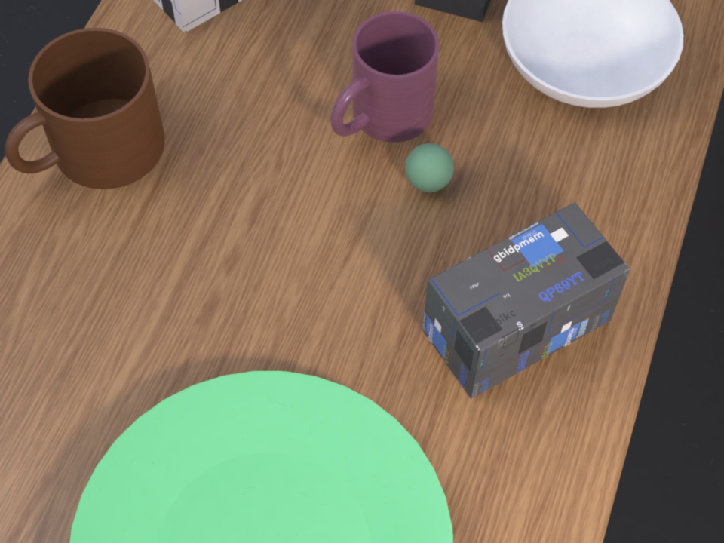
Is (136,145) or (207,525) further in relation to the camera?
(136,145)

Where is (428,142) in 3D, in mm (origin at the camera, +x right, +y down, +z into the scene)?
(55, -105, 1013)

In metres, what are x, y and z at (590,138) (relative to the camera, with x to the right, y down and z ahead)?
(0.188, -0.109, 1.016)

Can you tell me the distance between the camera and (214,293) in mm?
941

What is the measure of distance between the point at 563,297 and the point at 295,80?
0.329 meters

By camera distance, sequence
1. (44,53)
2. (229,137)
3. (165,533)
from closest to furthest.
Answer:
(165,533), (44,53), (229,137)

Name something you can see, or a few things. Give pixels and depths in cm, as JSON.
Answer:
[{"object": "mug", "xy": [91, 90], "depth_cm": 101.6}, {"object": "ball", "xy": [429, 167], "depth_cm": 95.8}]

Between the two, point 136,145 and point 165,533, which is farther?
point 136,145

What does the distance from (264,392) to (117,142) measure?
8.97 inches

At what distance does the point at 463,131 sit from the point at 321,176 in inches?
4.90

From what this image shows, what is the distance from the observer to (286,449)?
0.871m

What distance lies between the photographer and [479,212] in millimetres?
979

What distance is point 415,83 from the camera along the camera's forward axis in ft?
3.127

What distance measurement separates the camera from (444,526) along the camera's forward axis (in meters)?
0.824

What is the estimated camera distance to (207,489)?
2.813 ft

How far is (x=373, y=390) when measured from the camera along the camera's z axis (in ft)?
2.954

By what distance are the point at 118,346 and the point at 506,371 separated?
0.941 feet

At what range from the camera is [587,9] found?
107.4 centimetres
